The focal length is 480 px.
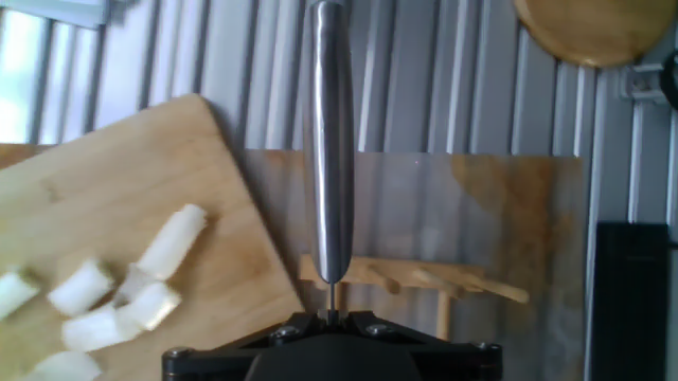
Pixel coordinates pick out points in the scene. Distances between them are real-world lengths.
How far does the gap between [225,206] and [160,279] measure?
0.072 meters

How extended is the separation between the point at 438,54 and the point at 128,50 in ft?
0.866

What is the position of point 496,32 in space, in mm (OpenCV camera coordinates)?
(140, -140, 438)

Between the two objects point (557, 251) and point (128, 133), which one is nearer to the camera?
point (128, 133)

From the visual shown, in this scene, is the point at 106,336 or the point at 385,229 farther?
the point at 385,229

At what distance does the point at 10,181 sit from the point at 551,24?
0.467 metres

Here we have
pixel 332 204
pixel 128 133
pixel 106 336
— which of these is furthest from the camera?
pixel 128 133

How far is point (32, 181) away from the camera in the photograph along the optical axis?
1.184 ft

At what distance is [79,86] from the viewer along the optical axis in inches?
15.33

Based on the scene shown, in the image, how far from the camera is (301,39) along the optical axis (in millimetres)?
414

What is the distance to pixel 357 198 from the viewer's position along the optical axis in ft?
1.352

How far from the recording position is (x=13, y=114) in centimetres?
38.1

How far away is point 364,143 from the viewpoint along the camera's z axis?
1.369 feet

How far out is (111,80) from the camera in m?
0.393

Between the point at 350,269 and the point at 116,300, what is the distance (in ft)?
0.589

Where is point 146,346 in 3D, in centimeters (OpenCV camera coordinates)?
(-14.9, 12.2, 36.6)

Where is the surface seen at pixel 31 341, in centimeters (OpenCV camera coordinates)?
(-23.1, 11.5, 35.5)

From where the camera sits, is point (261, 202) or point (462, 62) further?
point (462, 62)

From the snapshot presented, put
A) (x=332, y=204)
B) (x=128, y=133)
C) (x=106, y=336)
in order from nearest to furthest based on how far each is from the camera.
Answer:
(x=332, y=204) → (x=106, y=336) → (x=128, y=133)

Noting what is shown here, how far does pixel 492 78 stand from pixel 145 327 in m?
0.354

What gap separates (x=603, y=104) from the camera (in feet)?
1.465

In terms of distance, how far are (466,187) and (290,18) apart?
0.701ft

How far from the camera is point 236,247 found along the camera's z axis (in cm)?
37.8
